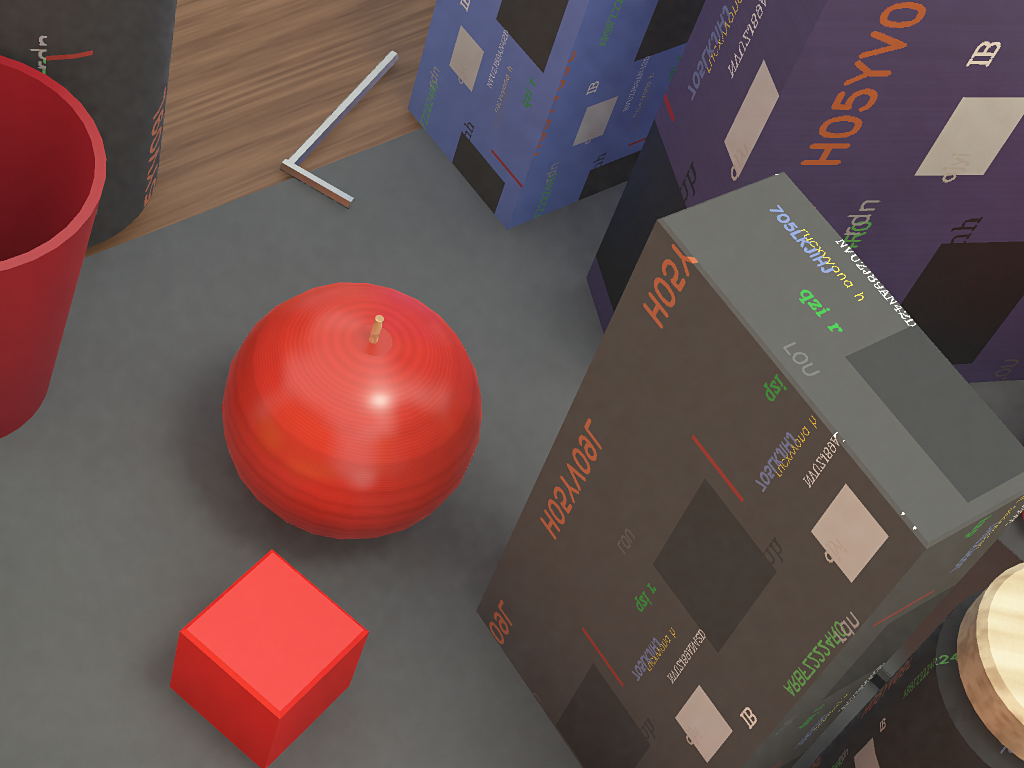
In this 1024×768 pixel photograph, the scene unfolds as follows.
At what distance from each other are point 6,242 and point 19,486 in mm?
76

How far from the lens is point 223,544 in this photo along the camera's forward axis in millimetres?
526

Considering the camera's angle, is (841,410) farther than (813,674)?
No

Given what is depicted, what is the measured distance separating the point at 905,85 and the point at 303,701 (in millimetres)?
240

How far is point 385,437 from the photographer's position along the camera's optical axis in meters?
0.486

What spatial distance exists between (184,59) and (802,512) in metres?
0.354

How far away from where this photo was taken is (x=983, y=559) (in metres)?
0.582

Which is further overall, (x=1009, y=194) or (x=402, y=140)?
(x=402, y=140)

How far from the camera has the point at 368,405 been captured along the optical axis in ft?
1.591

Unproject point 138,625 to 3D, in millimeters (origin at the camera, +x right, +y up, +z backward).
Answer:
(-109, -71, -503)

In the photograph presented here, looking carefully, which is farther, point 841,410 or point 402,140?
point 402,140

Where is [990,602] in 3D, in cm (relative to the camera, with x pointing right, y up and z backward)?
(11.8, -5.4, -42.6)

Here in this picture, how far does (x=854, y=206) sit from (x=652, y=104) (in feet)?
0.383

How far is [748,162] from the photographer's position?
0.499 m

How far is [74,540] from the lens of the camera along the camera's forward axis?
1.688 feet

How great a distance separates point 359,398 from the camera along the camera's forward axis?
0.485 metres

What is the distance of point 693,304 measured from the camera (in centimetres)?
38.6
